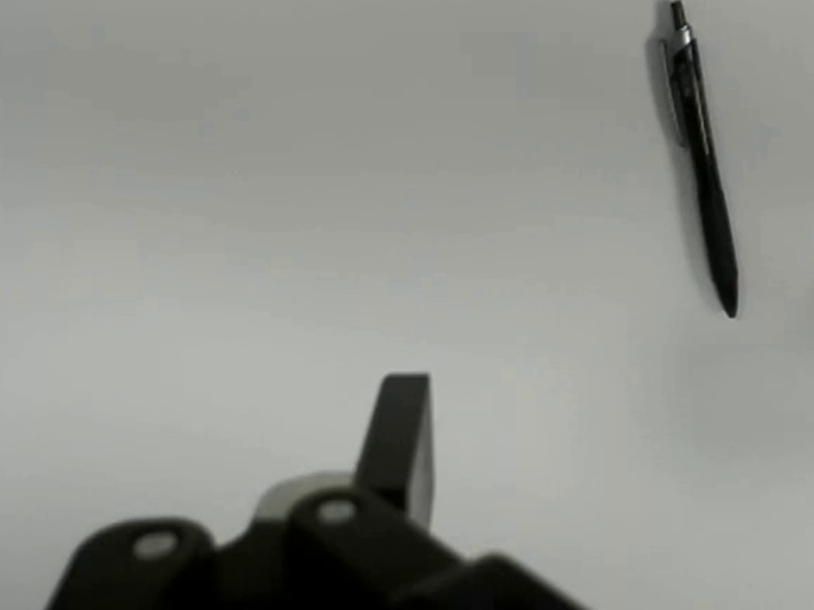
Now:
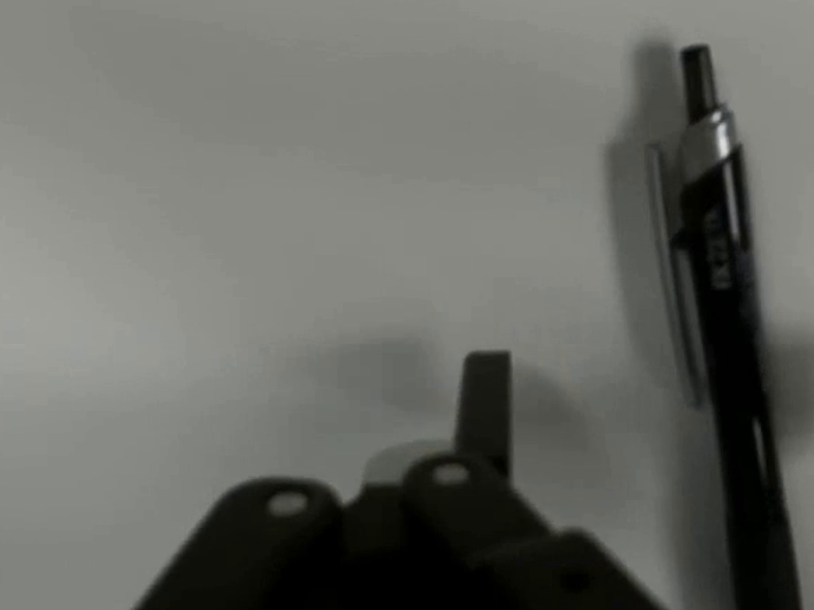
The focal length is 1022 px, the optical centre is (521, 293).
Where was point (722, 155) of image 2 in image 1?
[686, 42]
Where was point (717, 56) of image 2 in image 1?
[686, 3]
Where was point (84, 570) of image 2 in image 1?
[439, 220]
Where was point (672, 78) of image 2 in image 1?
[667, 12]
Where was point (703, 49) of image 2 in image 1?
[679, 2]
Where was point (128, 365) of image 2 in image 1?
[459, 134]
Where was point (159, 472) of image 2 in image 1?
[469, 178]
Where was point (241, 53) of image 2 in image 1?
[504, 9]
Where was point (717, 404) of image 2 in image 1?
[689, 144]
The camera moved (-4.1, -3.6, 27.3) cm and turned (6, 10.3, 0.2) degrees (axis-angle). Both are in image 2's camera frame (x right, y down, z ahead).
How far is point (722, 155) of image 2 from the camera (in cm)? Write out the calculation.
Same point in image 1: (686, 42)
Lens distortion: small
With the camera's turn undone = (686, 42) rotated by (-6, -10.3, -0.2) degrees = (499, 155)
Parallax in x = 499 - 722 = -223 px
Pixels from centre = 499 - 521 = -22 px
Depth = (focal length * move right - pixels from centre * move ahead) / parallax = (1022 * (-4.1) - (-22) * 27.3) / (-223) = (-4190.2 - (-600.6)) / (-223) = -3589.6 / (-223) = 16.1 cm
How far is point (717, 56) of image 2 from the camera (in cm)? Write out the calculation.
Same point in image 1: (686, 3)
Lens distortion: small
With the camera's turn undone = (686, 3) rotated by (-6, -10.3, -0.2) degrees = (498, 119)
Parallax in x = 498 - 717 = -219 px
Pixels from centre = 498 - 521 = -23 px
Depth = (focal length * move right - pixels from centre * move ahead) / parallax = (1022 * (-4.1) - (-23) * 27.3) / (-219) = (-4190.2 - (-627.9)) / (-219) = -3562.3 / (-219) = 16.3 cm
